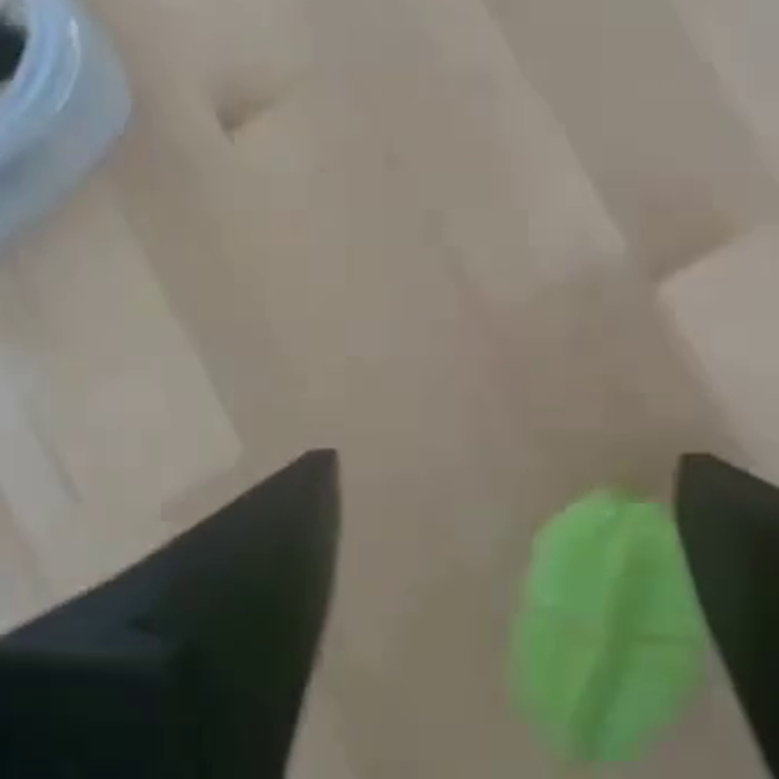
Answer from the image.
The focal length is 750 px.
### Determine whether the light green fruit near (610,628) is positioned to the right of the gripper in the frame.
Yes

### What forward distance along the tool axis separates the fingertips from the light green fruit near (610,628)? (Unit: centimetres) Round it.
It's 6 centimetres.

